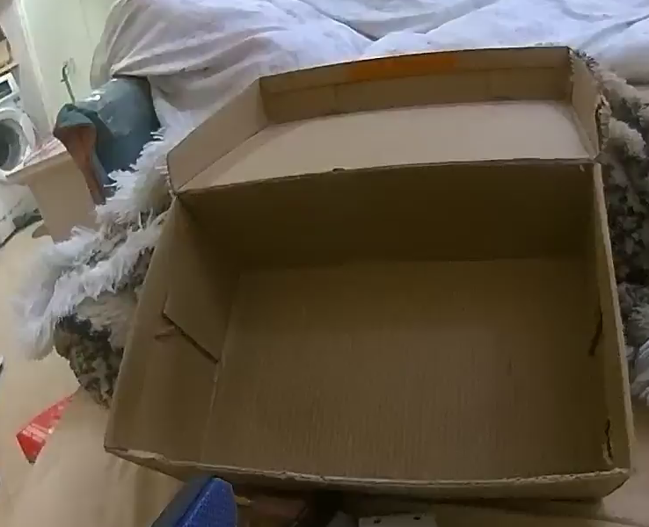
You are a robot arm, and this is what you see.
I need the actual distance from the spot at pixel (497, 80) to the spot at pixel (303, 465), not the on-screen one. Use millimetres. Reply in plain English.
The direct distance between the spot at pixel (497, 80) and the spot at pixel (303, 465) works out to 347 millimetres.

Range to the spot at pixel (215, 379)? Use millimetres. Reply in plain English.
The z-distance from the camera to the spot at pixel (215, 379) is 402 millimetres.

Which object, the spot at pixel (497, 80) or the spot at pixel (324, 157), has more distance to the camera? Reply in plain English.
In this photo, of the spot at pixel (497, 80) and the spot at pixel (324, 157), the more distant one is the spot at pixel (497, 80).

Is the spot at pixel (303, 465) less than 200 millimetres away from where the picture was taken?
no

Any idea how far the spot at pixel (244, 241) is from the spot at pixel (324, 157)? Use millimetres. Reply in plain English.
The Euclidean distance from the spot at pixel (244, 241) to the spot at pixel (324, 157) measures 93 millimetres.

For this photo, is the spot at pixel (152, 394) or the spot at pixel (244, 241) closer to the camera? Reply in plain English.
Of the spot at pixel (152, 394) and the spot at pixel (244, 241), the shallower in depth is the spot at pixel (152, 394).

